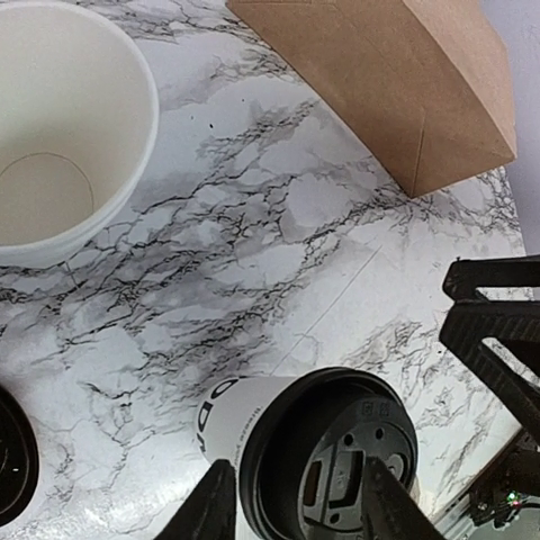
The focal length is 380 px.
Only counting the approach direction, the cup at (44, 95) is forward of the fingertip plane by 8.2 cm.
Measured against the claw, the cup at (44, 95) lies left.
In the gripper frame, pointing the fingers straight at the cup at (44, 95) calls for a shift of 10.7 cm to the left and 10.5 cm up.
